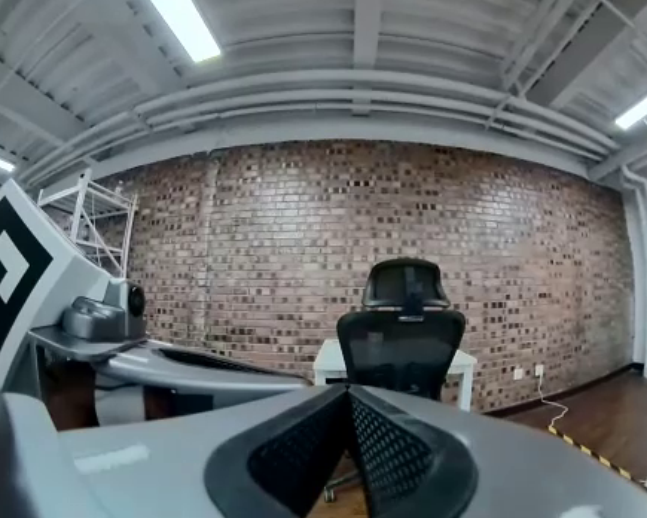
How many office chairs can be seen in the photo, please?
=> One office chair
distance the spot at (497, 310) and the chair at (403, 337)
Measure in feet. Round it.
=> 4ft
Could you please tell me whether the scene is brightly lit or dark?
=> Brightly lit
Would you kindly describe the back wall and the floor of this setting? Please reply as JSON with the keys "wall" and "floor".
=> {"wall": "brick", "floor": "brown, wood-like"}
